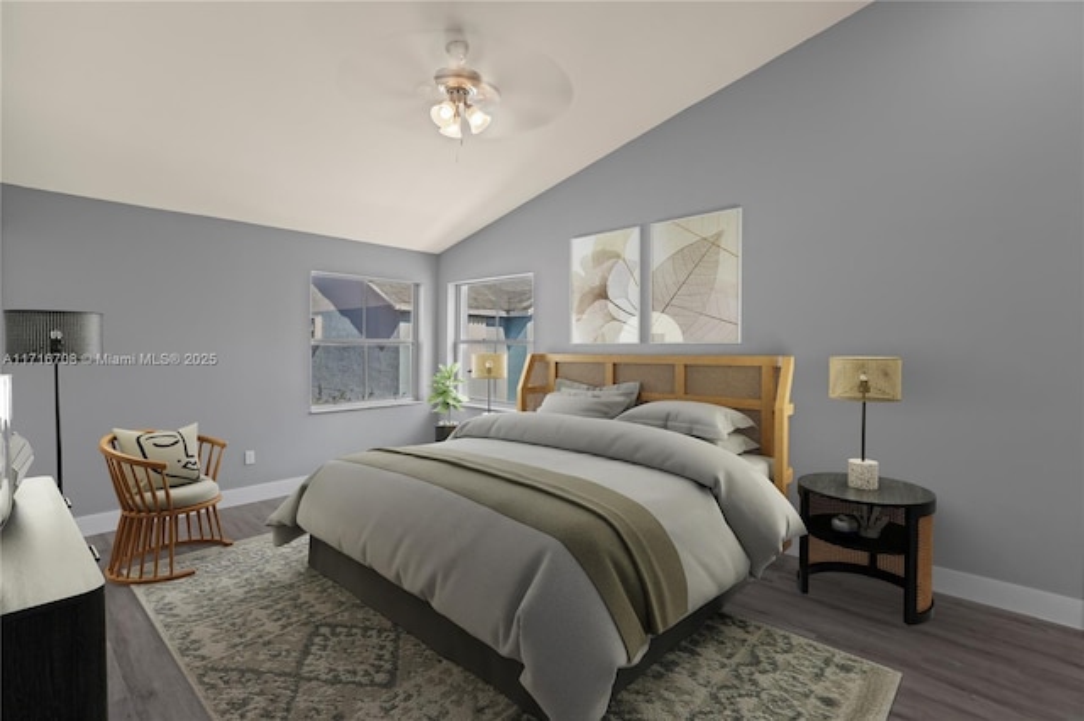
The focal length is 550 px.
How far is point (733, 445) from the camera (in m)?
3.312
